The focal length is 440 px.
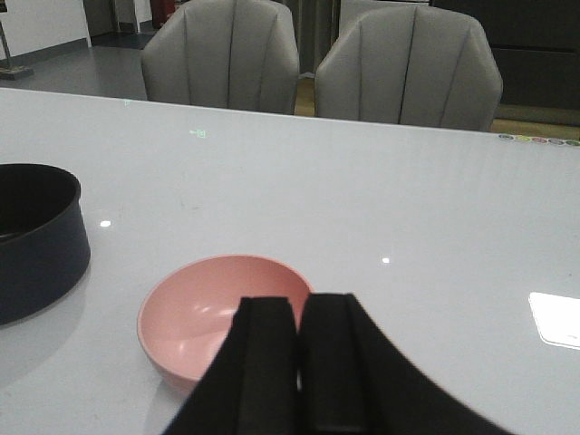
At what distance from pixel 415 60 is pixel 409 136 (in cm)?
41.5

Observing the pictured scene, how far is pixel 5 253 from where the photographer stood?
0.360 meters

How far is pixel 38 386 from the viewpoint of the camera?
34.6cm

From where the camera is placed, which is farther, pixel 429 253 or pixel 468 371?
pixel 429 253

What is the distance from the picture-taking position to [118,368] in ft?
1.181

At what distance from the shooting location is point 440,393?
0.246ft

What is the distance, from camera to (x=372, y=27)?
111.6 centimetres

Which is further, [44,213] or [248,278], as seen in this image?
[44,213]

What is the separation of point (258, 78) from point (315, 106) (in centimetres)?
19.8

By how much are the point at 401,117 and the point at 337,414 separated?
1.148 metres

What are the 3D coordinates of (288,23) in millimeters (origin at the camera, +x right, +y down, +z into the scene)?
(-14, -490, 1181)

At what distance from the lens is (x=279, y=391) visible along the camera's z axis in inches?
3.19

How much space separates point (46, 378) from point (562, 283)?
480 mm

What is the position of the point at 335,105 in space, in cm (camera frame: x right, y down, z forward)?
(10.5, -25.7, 111.5)

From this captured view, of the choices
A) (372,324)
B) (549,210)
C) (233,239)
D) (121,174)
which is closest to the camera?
(372,324)

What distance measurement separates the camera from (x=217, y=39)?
48.28 inches

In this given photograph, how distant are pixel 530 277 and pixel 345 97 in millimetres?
756

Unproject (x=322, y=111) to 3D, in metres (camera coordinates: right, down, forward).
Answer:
(0.071, -0.243, 1.111)

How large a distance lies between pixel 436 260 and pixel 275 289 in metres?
0.196

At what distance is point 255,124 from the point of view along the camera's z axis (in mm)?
868

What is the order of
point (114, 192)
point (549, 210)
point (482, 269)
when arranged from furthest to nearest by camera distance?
point (114, 192)
point (549, 210)
point (482, 269)

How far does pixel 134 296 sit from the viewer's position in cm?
43.3

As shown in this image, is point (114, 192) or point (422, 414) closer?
point (422, 414)
